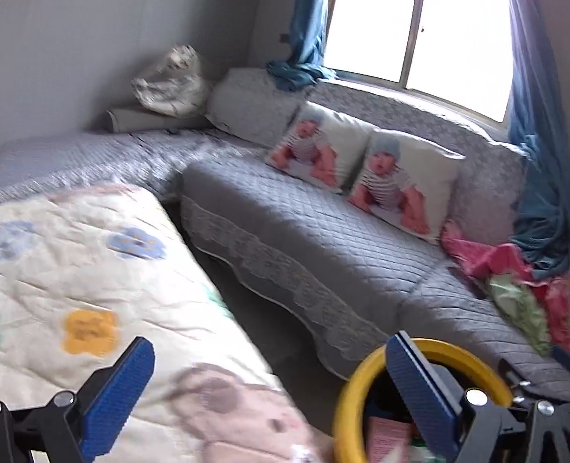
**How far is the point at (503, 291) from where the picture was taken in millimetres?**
634 mm.

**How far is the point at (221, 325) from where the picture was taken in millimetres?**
291 mm.

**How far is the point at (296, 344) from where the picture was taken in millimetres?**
927 mm.

